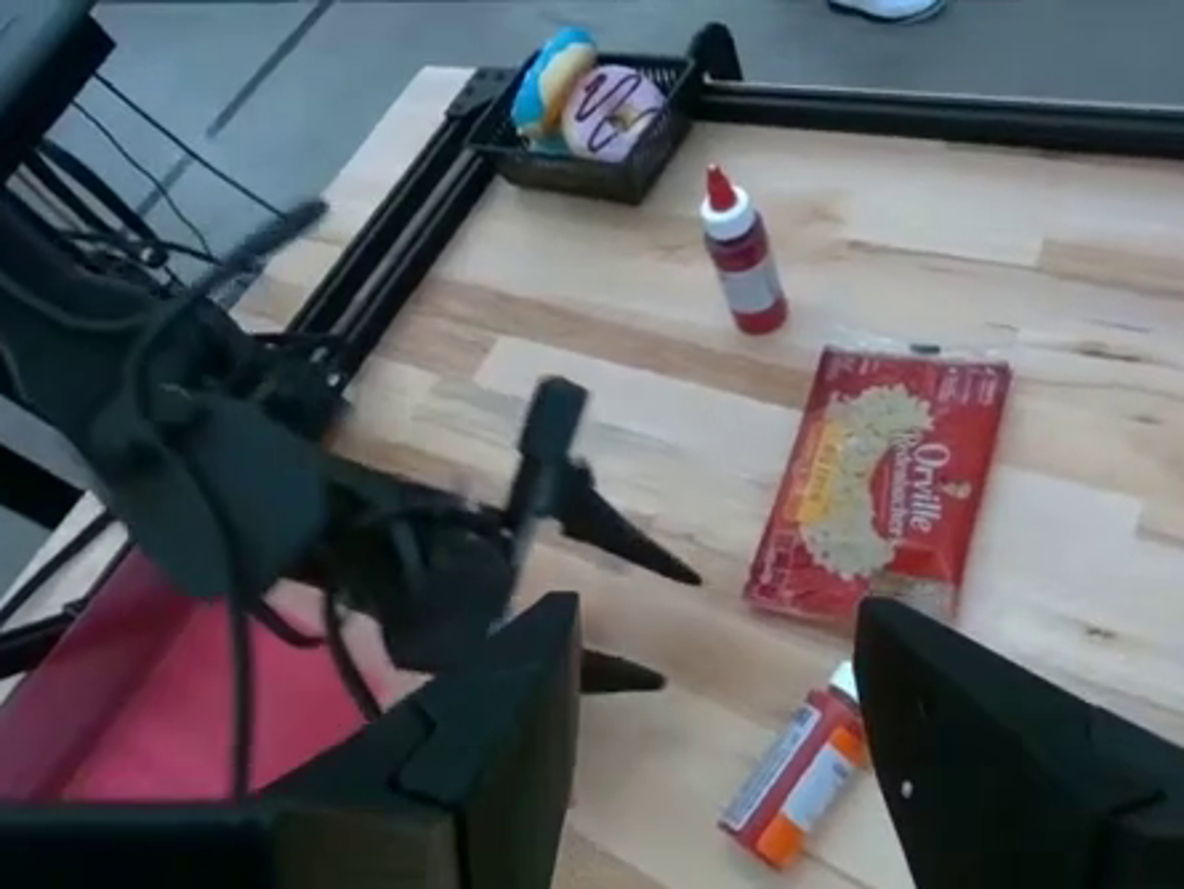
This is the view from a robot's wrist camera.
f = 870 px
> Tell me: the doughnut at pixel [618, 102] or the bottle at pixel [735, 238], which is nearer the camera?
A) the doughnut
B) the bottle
B)
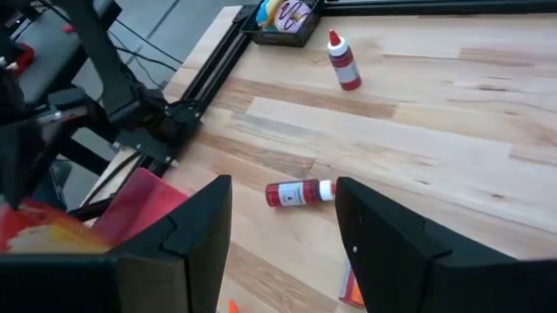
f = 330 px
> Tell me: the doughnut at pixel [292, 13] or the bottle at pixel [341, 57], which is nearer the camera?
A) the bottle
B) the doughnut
A)
